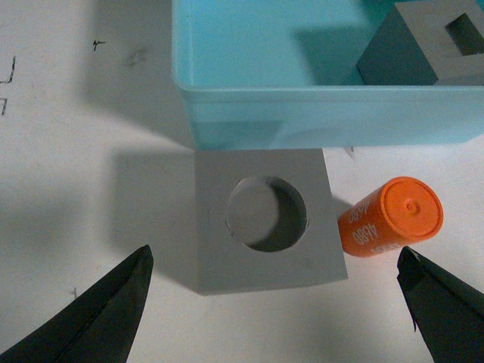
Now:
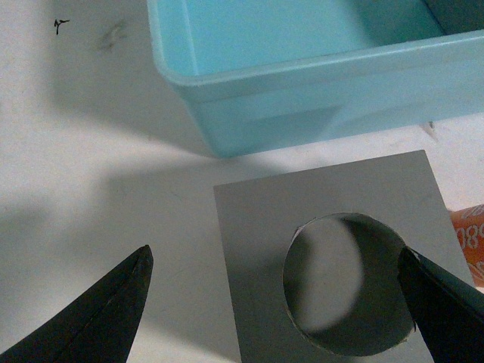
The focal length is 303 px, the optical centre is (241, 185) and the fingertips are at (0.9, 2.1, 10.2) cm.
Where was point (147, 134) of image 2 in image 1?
[151, 128]
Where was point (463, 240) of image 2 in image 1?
[352, 216]
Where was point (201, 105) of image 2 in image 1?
[194, 105]
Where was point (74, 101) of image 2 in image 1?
[99, 98]
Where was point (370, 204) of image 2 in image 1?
[284, 173]
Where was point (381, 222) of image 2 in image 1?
[289, 183]
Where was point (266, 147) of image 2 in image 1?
[233, 146]
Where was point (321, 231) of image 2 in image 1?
[256, 188]
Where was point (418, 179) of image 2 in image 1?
[316, 164]
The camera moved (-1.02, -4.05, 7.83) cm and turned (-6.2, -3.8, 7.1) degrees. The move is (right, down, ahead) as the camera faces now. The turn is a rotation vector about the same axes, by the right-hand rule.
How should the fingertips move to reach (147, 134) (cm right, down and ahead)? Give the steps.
Match in image 1: (151, 128)
Lens distortion: small
Without the rotation = (151, 128) rotated by (6.2, 3.8, -7.1) degrees = (162, 105)
Shift in y = 105 − 134 = -29 px
Pixels from centre = 105 − 185 = -80 px
Depth = (focal length × move down − pixels from centre × move ahead) / shift = (303 × (-4.05) − (-80) × 7.83) / (-29) = (-1227.15 − (-626.4)) / (-29) = -600.75 / (-29) = 20.7 cm
Right of the camera = (x − centre x) × depth / focal length = (147 − 241) × 20.7 / 303 = -6.4 cm
Down from the camera = (y − centre y) × depth / focal length = (134 − 185) × 20.7 / 303 = -3.5 cm
Offset = (right, down, depth) − fingertips = (-6.4, -3.5, 20.7) − (0.9, 2.1, 10.2) = (-7.3, -5.6, 10.5) cm
If I closed now, would that point be between the fingertips? no
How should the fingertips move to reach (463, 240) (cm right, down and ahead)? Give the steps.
Match in image 1: (352, 216)
Lens distortion: small
Without the rotation = (352, 216) rotated by (6.2, 3.8, -7.1) degrees = (376, 168)
Shift in x = 376 − 463 = -87 px
Pixels from centre = 376 − 241 = 135 px
Depth = (focal length × move right − pixels from centre × move ahead) / shift = (303 × (-1.02) − 135 × 7.83) / (-87) = (-309.06 − 1057.05) / (-87) = -1366.11 / (-87) = 15.7 cm
Right of the camera = (x − centre x) × depth / focal length = (463 − 241) × 15.7 / 303 = 11.5 cm
Down from the camera = (y − centre y) × depth / focal length = (240 − 185) × 15.7 / 303 = 2.8 cm
Offset = (right, down, depth) − fingertips = (11.5, 2.8, 15.7) − (0.9, 2.1, 10.2) = (10.6, 0.7, 5.5) cm
If I closed now, would that point be between the fingertips? no
